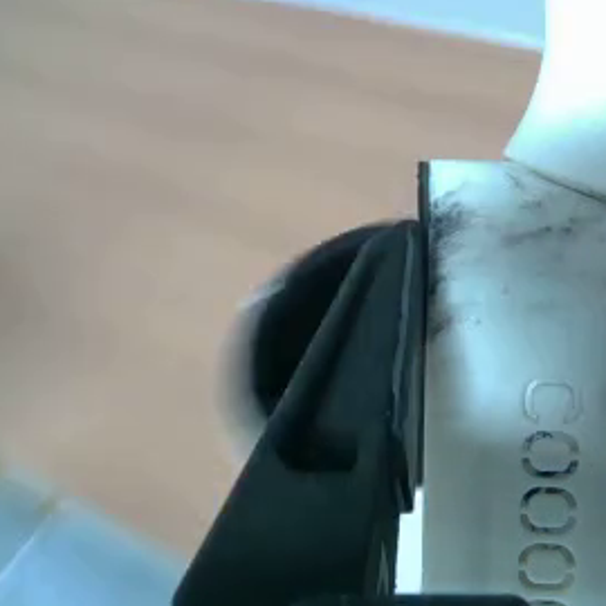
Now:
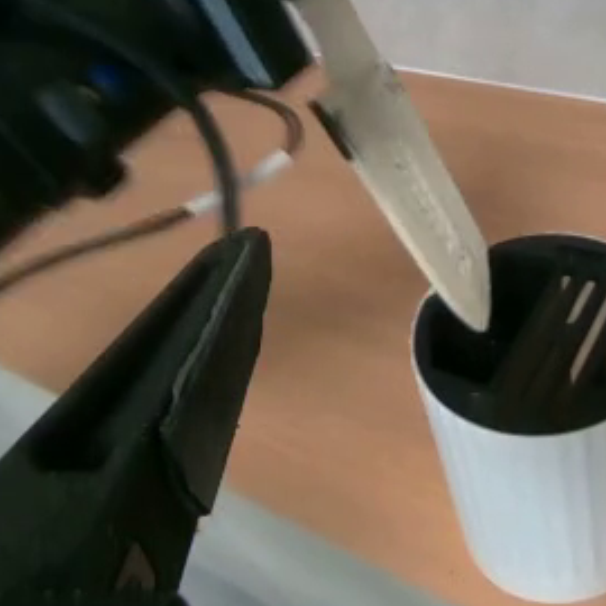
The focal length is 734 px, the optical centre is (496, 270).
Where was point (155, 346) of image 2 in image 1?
on the gripper
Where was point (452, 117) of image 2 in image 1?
[352, 56]
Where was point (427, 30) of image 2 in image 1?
out of view
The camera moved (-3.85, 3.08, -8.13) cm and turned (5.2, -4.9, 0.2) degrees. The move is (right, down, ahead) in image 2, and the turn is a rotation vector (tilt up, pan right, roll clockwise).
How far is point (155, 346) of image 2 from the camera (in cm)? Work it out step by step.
Same point in image 1: it moves with the camera, so can't triangulate
Estimated depth ≈ 10.3 cm
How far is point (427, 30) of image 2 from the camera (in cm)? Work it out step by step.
Same point in image 1: out of view, so can't triangulate
Estimated depth ≈ 95.0 cm
